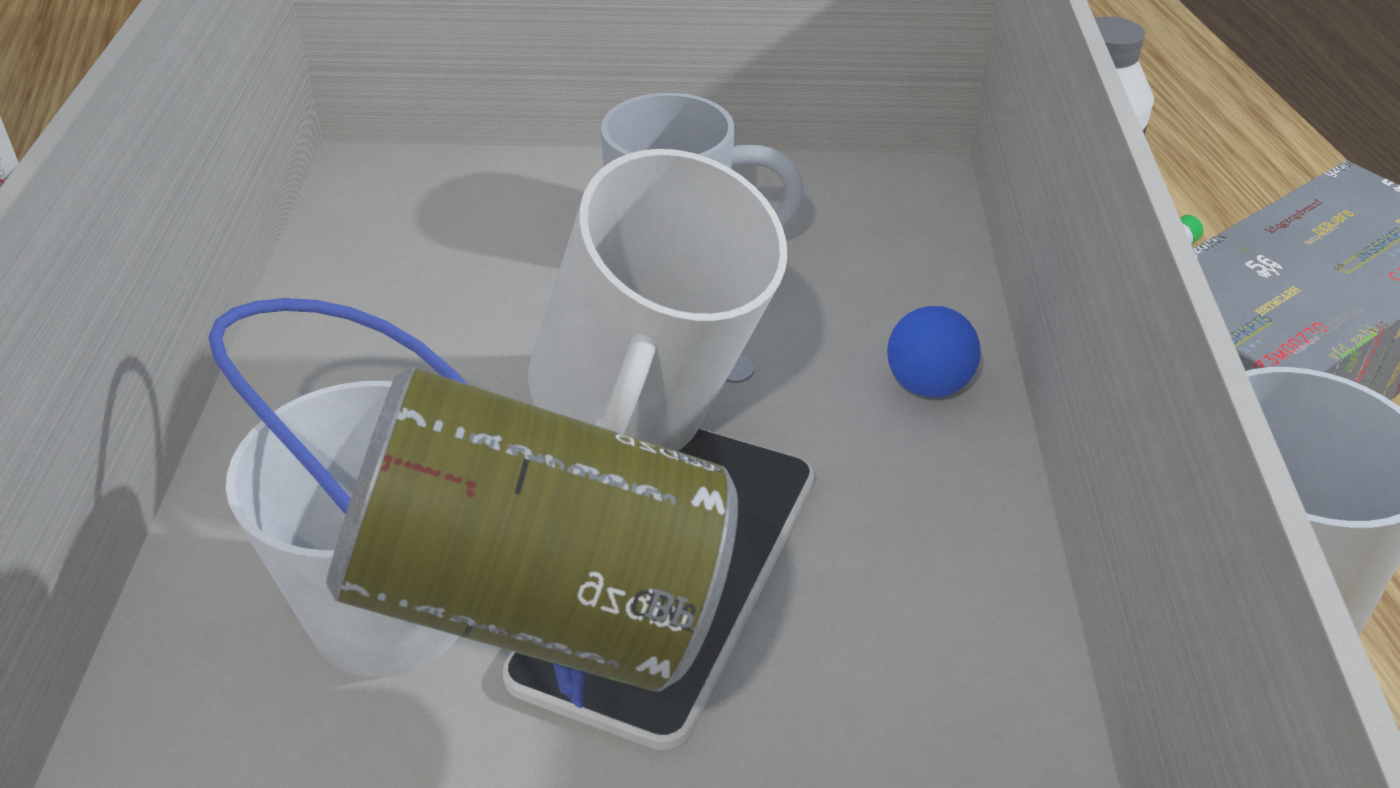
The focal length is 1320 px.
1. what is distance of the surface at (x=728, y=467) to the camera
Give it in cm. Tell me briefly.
It's roughly 57.8 cm from the lens.
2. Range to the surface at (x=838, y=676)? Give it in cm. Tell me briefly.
About 50.6 cm.
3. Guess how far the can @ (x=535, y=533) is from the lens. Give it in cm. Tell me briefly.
Maybe 37.6 cm.
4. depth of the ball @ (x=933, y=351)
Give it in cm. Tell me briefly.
Around 59.6 cm.
